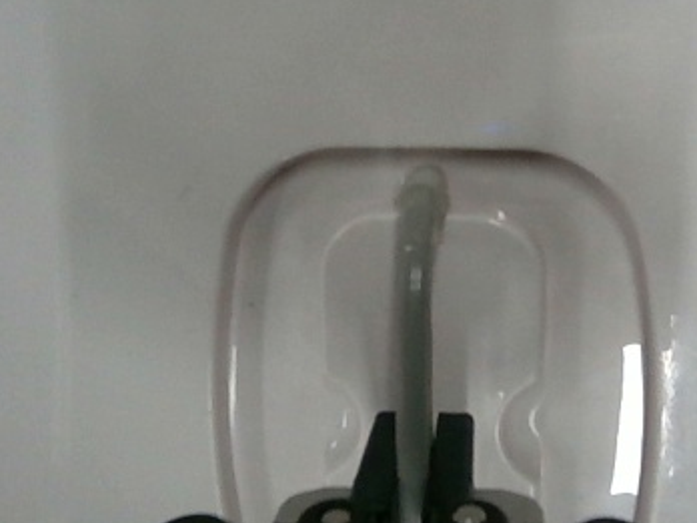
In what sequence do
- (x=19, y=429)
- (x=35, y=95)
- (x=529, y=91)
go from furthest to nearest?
1. (x=19, y=429)
2. (x=35, y=95)
3. (x=529, y=91)

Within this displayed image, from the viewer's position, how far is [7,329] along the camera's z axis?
19.7cm

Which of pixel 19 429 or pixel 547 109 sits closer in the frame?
pixel 547 109

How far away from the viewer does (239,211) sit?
0.18 metres

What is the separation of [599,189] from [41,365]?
13.5 centimetres

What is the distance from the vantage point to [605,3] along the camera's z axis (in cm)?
14.6

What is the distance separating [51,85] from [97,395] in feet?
0.23

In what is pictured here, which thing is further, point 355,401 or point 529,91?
point 355,401

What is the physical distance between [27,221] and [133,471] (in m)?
0.06

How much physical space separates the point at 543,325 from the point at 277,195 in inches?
2.55

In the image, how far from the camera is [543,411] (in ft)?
0.56

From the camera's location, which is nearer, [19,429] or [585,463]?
[585,463]

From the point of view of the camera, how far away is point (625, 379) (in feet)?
0.54

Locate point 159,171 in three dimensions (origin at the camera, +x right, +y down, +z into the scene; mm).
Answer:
(-41, -20, 178)

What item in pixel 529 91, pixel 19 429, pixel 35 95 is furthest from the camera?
pixel 19 429

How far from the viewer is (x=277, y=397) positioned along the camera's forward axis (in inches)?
7.30

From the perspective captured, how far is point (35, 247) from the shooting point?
18.9 centimetres

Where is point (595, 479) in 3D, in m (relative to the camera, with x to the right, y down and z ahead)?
(0.055, 0.049, 0.171)

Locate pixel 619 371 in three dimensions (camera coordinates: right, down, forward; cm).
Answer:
(5.9, 2.4, 16.4)

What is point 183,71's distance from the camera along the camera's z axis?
0.17 metres

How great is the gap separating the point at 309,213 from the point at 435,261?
0.098ft

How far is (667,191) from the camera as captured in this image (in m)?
0.15

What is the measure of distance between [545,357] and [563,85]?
59mm
